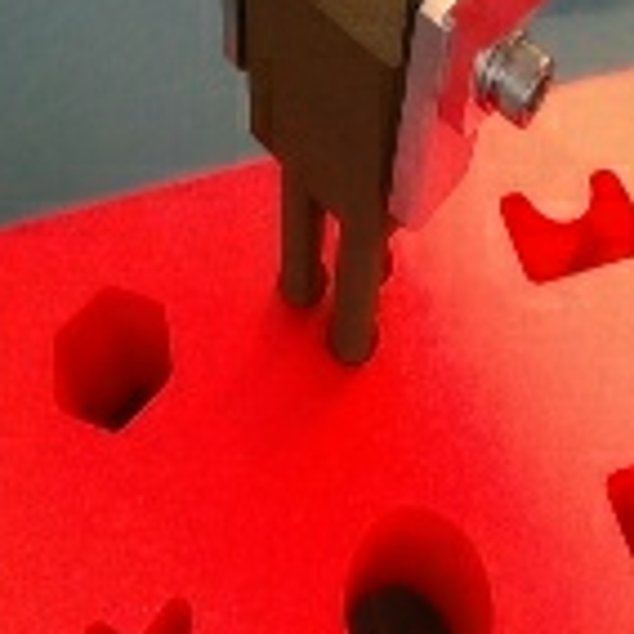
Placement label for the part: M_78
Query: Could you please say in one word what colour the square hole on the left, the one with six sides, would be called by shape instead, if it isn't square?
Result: Hexagonal
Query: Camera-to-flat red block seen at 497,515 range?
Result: 18.2 centimeters
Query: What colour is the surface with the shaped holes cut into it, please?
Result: The surface with the shaped holes is red.
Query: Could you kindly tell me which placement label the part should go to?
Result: Label M_78
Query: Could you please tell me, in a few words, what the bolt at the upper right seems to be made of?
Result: Shiny metal
